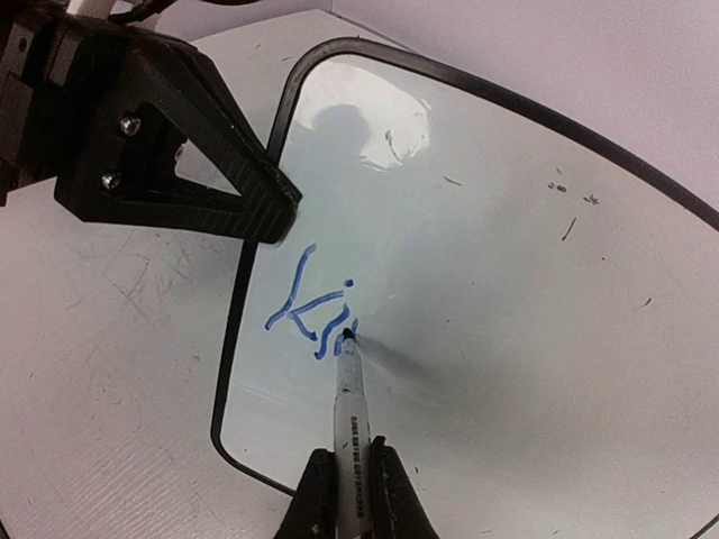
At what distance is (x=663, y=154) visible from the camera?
382 millimetres

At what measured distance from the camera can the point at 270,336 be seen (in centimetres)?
14.5

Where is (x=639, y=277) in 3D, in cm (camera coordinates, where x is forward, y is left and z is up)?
(10.4, -9.5, -0.2)

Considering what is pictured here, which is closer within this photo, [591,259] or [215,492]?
[591,259]

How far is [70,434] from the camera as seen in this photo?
197 millimetres

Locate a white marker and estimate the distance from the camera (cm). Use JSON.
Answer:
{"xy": [348, 393], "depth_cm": 10.4}

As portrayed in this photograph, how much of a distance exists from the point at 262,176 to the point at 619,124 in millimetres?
521

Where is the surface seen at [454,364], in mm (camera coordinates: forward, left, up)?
(132, -37, -33)

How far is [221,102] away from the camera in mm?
118

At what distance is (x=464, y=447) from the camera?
0.14 m

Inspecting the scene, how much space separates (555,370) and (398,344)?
0.06 m

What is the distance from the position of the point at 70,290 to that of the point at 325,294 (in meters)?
0.25

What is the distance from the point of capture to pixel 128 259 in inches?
10.89

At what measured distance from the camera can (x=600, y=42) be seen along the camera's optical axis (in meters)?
0.37

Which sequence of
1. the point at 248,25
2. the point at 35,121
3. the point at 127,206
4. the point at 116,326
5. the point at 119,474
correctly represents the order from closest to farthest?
1. the point at 35,121
2. the point at 127,206
3. the point at 119,474
4. the point at 116,326
5. the point at 248,25

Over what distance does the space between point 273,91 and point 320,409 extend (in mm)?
403

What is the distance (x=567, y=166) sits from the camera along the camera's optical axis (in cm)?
9.8

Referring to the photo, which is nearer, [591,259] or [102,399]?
[591,259]
